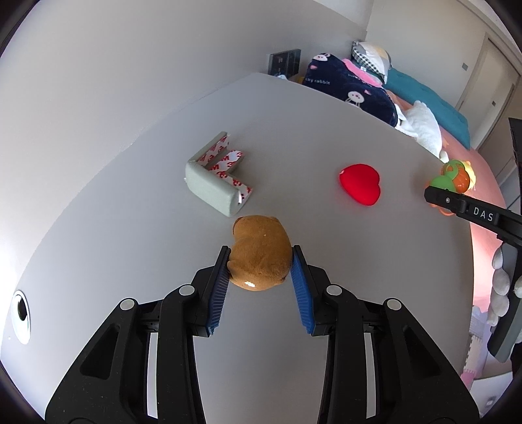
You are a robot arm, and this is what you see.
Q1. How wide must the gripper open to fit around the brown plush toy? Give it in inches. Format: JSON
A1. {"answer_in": 1.3}

